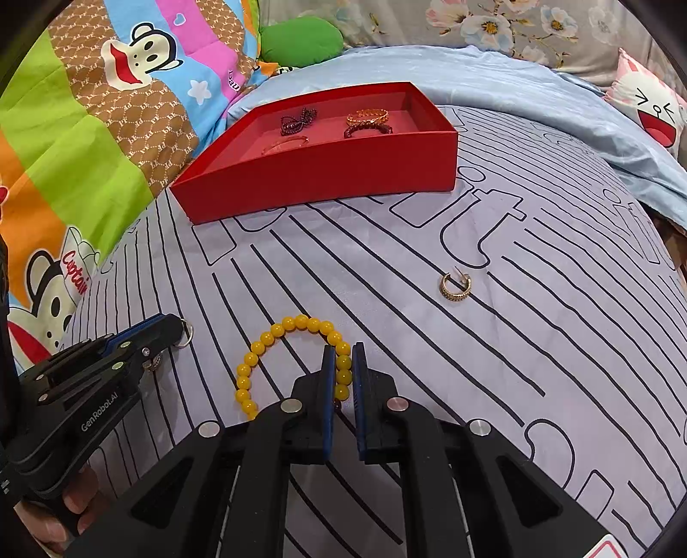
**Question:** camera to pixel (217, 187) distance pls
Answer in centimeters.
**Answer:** 19.0cm

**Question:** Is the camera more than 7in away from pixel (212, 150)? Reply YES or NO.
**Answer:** YES

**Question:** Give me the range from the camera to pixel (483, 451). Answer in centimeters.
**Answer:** 5.2cm

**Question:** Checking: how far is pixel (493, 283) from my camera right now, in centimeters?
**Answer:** 13.5cm

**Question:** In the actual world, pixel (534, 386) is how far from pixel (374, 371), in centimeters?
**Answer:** 8.1cm

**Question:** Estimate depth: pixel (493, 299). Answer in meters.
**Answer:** 0.129m

